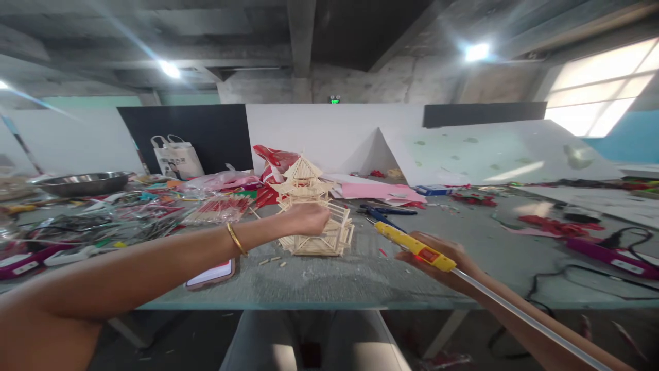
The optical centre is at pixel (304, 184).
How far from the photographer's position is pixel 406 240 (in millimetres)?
224

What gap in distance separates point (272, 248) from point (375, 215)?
1.129 feet

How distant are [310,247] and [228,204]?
0.389 metres

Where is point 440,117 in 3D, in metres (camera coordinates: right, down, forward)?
(0.875, -0.570, 1.040)

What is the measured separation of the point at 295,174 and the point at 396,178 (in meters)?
0.751

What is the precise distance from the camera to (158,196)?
0.751 metres

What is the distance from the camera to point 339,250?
1.179 feet

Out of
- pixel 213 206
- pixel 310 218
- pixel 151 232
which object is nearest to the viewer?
pixel 310 218

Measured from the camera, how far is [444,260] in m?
0.197

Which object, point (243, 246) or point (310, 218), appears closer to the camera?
point (243, 246)

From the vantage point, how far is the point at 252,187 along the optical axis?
85.0cm

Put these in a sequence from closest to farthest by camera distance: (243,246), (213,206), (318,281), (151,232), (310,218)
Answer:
1. (243,246)
2. (310,218)
3. (318,281)
4. (151,232)
5. (213,206)

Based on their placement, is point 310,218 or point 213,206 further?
point 213,206

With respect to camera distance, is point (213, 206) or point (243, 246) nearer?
point (243, 246)

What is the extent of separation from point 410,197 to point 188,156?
123.4 centimetres

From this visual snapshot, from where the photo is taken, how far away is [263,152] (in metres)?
0.780

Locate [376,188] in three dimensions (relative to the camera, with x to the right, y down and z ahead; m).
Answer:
(0.316, 0.027, 0.713)

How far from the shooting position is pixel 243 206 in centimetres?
60.4

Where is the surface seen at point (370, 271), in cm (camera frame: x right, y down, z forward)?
(12.9, 22.5, 31.4)

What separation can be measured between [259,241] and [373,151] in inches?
42.53

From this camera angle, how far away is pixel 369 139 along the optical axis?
1056 mm

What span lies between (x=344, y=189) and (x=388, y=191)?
0.177 meters

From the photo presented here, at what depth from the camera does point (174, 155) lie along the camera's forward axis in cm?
96.7
